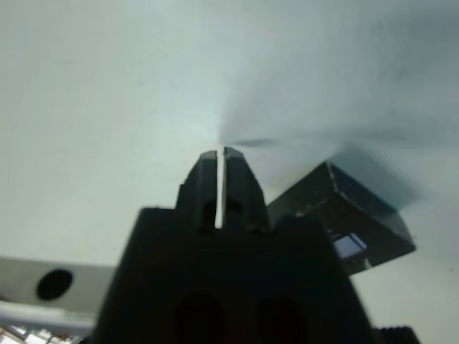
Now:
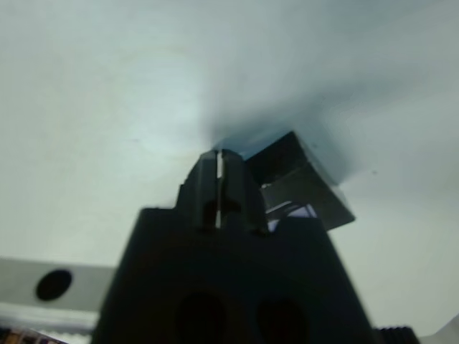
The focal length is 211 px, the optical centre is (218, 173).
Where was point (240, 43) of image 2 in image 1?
[396, 153]
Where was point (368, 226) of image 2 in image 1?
[419, 310]
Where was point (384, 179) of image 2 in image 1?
[453, 277]
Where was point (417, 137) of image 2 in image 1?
out of view
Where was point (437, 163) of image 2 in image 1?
out of view
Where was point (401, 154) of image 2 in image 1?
out of view
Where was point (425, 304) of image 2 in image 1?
out of view
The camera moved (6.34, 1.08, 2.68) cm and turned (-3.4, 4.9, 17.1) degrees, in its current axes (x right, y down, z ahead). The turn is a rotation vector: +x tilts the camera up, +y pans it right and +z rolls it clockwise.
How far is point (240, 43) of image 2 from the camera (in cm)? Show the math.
Same point in image 1: (396, 153)
Lens distortion: small
With the camera's turn undone = (396, 153) rotated by (3.4, -4.9, -17.1) degrees = (355, 96)
Shift in x = 355 - 240 = 115 px
Pixels from centre = 355 - 218 = 137 px
Depth = (focal length * move right - pixels from centre * move ahead) / shift = (211 * 6.34 - 137 * 2.68) / 115 = (1337.74 - 367.16) / 115 = 970.58 / 115 = 8.4 cm
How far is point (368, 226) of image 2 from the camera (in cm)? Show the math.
Same point in image 1: (419, 310)
Lens distortion: too large to triangulate
Estimated depth ~ 16.2 cm
